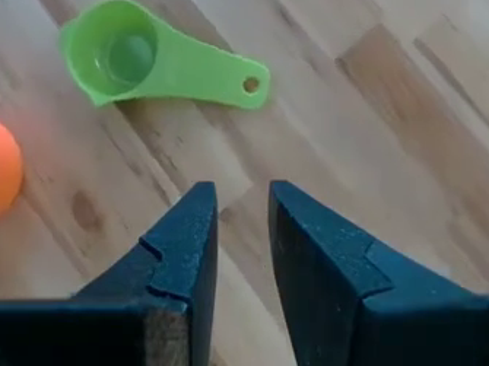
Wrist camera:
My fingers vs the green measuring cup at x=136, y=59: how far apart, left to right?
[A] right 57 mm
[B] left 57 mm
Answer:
B
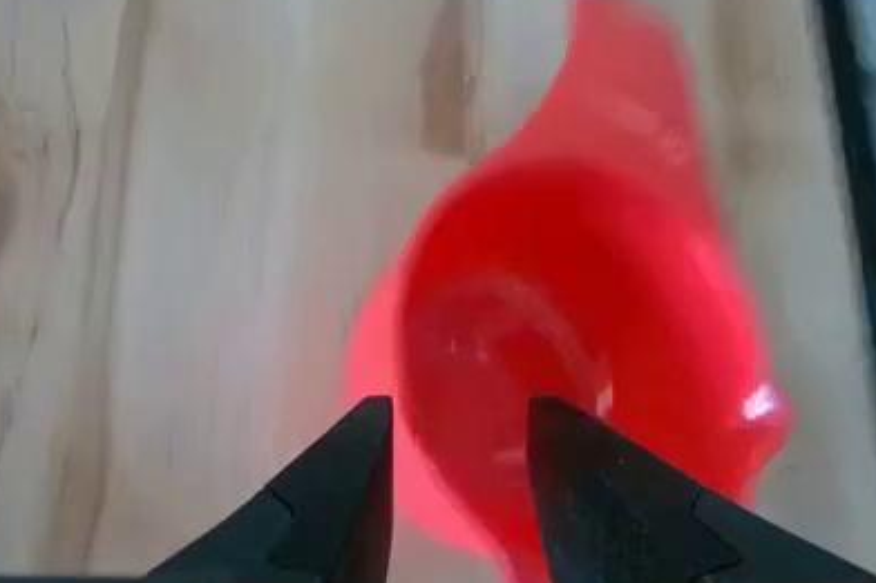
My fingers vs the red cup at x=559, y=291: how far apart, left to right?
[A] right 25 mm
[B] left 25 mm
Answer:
A
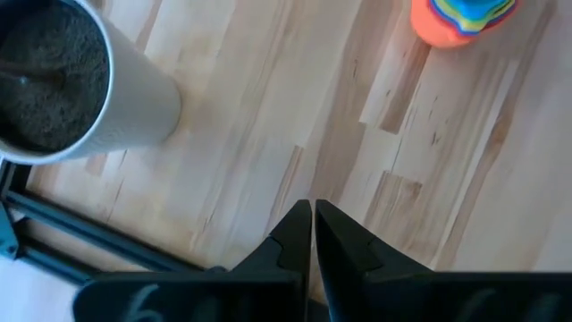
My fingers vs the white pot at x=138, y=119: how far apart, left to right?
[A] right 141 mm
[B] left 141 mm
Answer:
B
